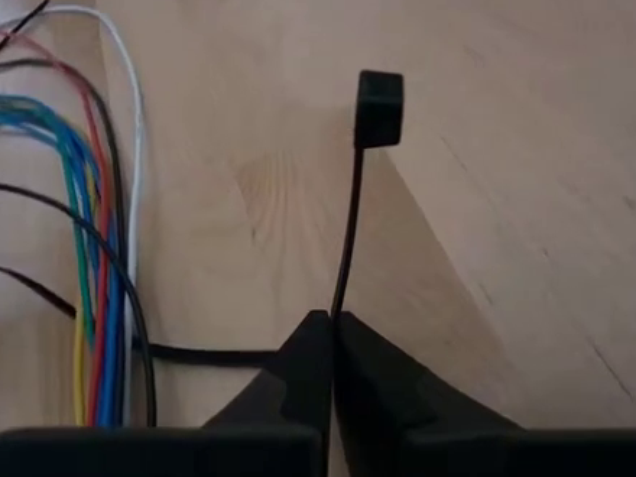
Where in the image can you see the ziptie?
[347, 233]

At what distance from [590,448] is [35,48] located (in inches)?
9.43

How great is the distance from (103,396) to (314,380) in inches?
2.72

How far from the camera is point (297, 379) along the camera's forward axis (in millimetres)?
70

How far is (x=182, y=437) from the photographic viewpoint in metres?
0.034

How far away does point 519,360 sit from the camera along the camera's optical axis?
0.084 m

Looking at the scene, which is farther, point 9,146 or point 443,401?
point 9,146

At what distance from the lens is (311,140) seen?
4.86 inches

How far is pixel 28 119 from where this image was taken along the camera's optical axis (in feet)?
0.587

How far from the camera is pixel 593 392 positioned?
79 mm

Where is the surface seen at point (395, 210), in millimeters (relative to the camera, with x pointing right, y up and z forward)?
(17, 6, 106)

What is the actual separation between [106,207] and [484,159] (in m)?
0.108

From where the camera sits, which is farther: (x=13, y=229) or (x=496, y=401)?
(x=13, y=229)

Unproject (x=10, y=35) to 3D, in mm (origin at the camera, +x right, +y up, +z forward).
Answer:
(-146, 97, 214)

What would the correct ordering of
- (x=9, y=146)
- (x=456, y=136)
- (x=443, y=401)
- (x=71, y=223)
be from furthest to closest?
(x=9, y=146)
(x=71, y=223)
(x=456, y=136)
(x=443, y=401)

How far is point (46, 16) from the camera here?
20.5 cm

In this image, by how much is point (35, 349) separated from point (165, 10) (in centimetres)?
12.7

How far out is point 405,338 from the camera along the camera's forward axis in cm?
9.3
